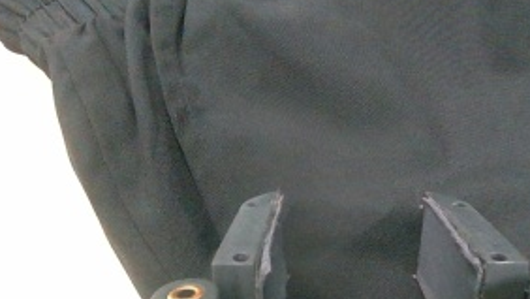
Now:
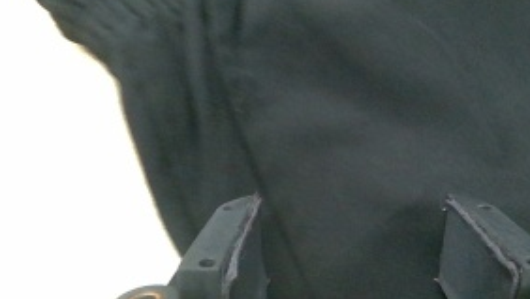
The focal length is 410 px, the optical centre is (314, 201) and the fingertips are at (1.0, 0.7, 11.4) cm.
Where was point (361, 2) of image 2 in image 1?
[304, 6]
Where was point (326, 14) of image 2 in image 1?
[268, 18]
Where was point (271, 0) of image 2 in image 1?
[213, 6]
